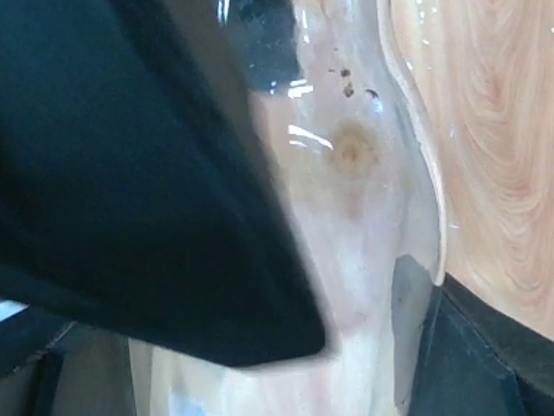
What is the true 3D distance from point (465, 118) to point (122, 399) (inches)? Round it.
They're about 11 inches apart.
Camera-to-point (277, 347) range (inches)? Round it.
Point (277, 347) sits about 3 inches away.
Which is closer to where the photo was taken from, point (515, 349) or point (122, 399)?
Point (515, 349).
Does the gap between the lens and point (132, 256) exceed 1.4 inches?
Yes.
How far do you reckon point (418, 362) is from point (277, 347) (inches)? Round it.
2 inches
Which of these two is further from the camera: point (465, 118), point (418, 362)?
That would be point (465, 118).
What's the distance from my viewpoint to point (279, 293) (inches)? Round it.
Approximately 3 inches.
